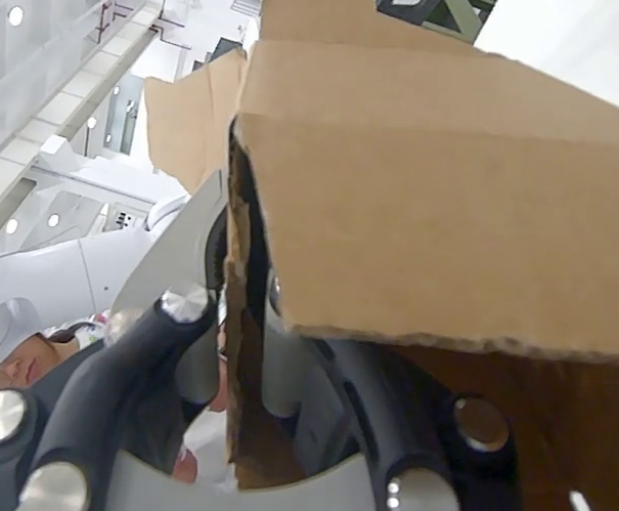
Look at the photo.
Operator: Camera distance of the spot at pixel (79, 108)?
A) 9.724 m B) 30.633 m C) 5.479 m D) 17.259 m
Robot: C
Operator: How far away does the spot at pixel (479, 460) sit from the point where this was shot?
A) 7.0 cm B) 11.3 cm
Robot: A
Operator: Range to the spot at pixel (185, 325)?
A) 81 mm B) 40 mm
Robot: A
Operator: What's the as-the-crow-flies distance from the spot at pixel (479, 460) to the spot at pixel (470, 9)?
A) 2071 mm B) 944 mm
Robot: B
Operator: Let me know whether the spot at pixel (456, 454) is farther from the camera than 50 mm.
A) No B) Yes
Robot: B
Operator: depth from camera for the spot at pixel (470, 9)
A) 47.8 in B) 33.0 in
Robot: B
